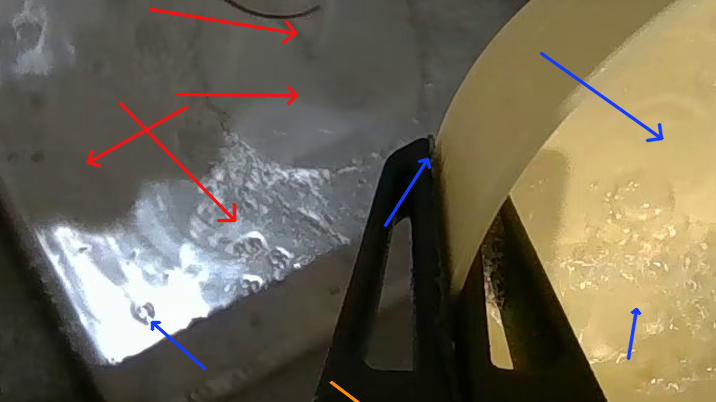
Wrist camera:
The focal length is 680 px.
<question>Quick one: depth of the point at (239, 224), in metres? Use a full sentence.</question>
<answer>As far as I can tell, the point at (239, 224) is 0.46 metres from the camera.</answer>
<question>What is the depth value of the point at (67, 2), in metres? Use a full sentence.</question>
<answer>The range from the camera to the point at (67, 2) is 0.44 metres.</answer>
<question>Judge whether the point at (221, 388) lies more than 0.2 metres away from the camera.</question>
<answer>yes</answer>
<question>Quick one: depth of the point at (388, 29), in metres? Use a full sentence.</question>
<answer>The photo places the point at (388, 29) at a depth of 0.49 metres.</answer>
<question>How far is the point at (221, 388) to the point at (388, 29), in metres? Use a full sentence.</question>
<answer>The distance separating the point at (221, 388) and the point at (388, 29) is roughly 0.27 metres.</answer>
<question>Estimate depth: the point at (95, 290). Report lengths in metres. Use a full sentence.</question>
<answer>From where the picture was taken, the point at (95, 290) is about 0.44 metres away.</answer>
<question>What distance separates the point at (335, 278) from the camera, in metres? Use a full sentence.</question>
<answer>From where the picture was taken, the point at (335, 278) is about 0.47 metres away.</answer>
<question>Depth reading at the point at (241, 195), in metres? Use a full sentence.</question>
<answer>Seen from the camera, the point at (241, 195) lies at a depth of 0.46 metres.</answer>
